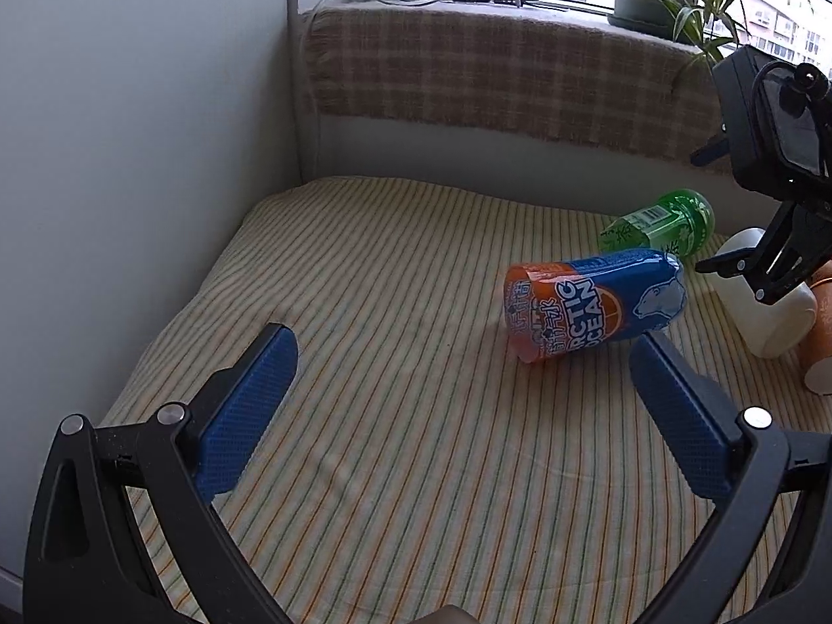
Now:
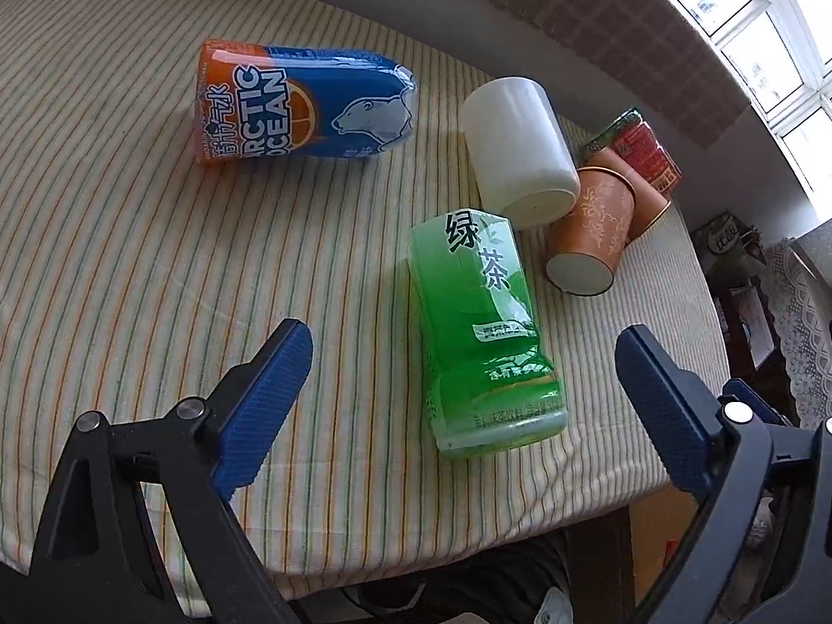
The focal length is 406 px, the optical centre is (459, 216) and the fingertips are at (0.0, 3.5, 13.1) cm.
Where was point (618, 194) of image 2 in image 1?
out of view
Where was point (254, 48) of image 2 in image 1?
[561, 266]
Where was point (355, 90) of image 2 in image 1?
[645, 282]
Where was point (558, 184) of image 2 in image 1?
[801, 307]
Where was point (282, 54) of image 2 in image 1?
[582, 266]
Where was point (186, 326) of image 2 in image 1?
[539, 488]
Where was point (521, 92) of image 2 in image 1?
[756, 242]
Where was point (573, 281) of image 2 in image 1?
[827, 383]
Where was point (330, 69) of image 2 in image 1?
[624, 269]
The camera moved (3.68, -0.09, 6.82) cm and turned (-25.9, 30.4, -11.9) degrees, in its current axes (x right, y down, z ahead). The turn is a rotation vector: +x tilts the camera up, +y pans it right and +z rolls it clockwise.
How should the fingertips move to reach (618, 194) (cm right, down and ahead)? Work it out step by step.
In image 1: out of view, so can't triangulate
Depth by eye ≈ 30.4 cm
Right of the camera ≈ 12.7 cm
Down from the camera ≈ -1.8 cm
Offset = (right, down, depth) - fingertips = (12.7, -1.8, 30.4) - (0.0, 3.5, 13.1) = (12.7, -5.3, 17.3) cm
Is that point where the fingertips would close? no
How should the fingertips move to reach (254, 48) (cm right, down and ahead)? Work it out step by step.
In image 1: (561, 266)
Lens distortion: too large to triangulate
Depth by eye ≈ 17.3 cm
Right of the camera ≈ -10.3 cm
Down from the camera ≈ -8.4 cm
Offset = (right, down, depth) - fingertips = (-10.3, -8.4, 17.3) - (0.0, 3.5, 13.1) = (-10.3, -11.9, 4.2) cm
Is that point where the fingertips would close? no
